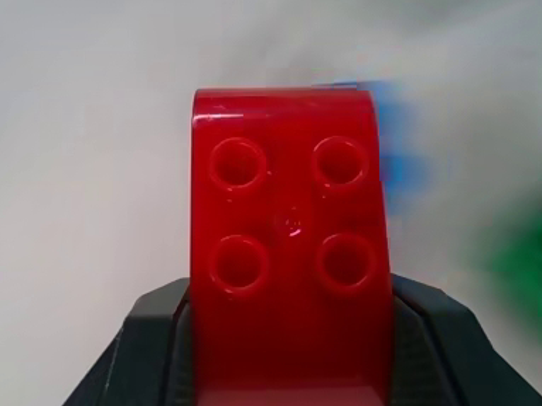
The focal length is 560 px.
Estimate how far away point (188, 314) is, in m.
0.082
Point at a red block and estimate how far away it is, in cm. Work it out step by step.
Position in the image: (293, 280)
Edges: (190, 257), (389, 253)
Span in pixels = sqrt((389 - 190)^2 + (257 - 253)^2) = 199 px
True span: about 3.0 cm
Distance from the camera = focal length * true span / span in pixels = 560 * 3.0 / 199 = 8.4 cm
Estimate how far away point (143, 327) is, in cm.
7.4
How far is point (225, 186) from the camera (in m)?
0.089
